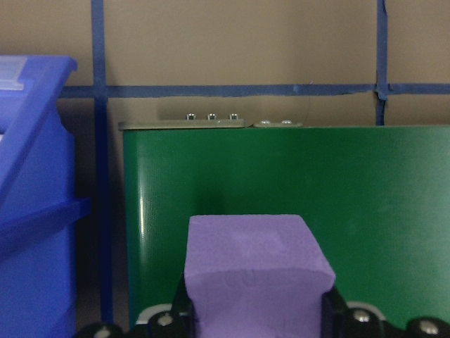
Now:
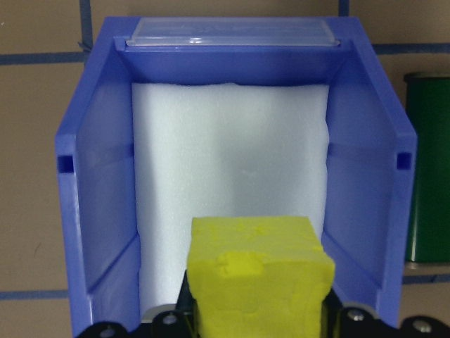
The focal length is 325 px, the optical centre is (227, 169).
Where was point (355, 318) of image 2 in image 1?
on the gripper
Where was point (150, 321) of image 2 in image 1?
on the gripper
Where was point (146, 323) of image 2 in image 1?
on the gripper
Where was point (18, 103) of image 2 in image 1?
out of view
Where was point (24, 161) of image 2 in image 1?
out of view
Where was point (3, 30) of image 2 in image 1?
out of view
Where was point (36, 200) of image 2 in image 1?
out of view
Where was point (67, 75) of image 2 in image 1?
out of view
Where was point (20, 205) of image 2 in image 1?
out of view
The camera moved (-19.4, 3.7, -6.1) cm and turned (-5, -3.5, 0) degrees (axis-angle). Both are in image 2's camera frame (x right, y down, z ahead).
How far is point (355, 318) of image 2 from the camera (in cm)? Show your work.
Same point in image 1: it moves with the camera, so can't triangulate
Estimated depth ~ 11.0 cm
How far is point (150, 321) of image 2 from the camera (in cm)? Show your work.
Same point in image 1: it moves with the camera, so can't triangulate
Estimated depth ~ 11.1 cm
